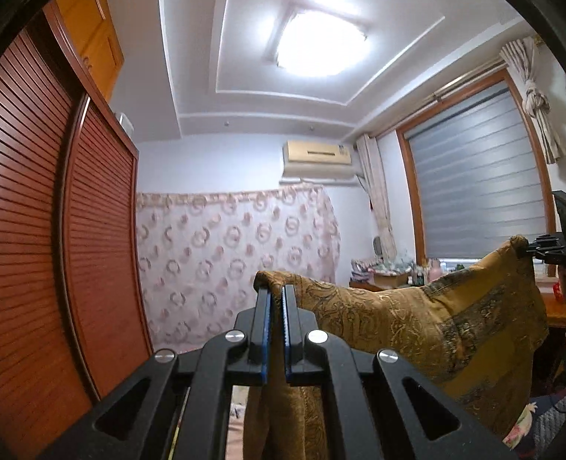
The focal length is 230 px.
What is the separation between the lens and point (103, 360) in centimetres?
52.0

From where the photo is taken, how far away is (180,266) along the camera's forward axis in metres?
2.023

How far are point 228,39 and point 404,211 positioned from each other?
226.7 centimetres

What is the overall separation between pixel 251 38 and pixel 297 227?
6.083 ft

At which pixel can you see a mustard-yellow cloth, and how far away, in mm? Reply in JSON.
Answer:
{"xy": [428, 320], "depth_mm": 141}

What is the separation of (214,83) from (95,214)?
142.1cm

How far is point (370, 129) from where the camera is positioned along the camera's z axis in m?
2.325

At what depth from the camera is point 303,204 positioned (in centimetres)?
247.0

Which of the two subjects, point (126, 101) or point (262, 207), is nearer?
point (126, 101)

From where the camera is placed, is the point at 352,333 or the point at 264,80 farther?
the point at 264,80

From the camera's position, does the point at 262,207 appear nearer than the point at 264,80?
No

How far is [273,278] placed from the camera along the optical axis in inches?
4.89

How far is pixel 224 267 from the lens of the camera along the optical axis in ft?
7.120

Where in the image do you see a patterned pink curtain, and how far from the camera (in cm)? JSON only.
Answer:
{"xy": [234, 253], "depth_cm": 221.8}

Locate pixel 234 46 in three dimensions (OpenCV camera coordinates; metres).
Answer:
(-0.327, -1.276, 1.181)

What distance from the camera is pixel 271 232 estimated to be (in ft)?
7.717

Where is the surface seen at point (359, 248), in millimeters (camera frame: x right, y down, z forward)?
(936, 227, 2680)

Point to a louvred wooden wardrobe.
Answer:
(37,226)

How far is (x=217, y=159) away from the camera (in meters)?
2.257

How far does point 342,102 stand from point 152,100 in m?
1.777
